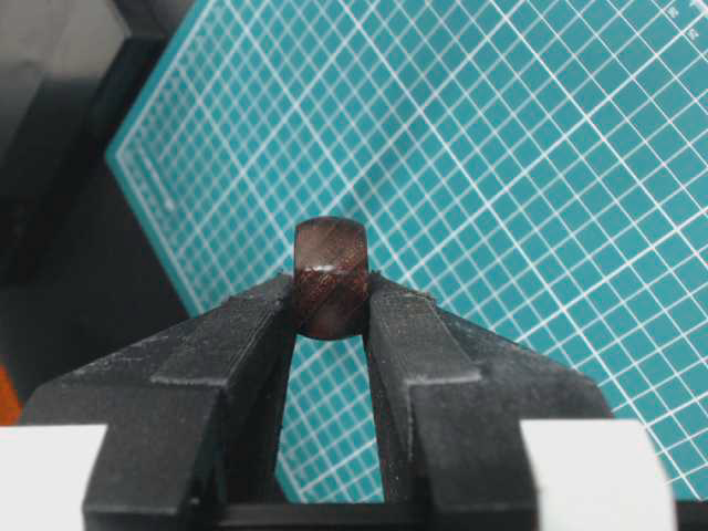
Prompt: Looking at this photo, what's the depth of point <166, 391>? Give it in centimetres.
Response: 8.0 centimetres.

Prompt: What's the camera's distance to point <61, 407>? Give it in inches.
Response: 3.1 inches.

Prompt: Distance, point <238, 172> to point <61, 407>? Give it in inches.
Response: 11.9 inches.

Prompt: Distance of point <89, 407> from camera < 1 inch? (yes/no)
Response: No.

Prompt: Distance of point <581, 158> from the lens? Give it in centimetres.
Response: 25.3 centimetres.

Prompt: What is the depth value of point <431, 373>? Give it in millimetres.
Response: 83 millimetres.

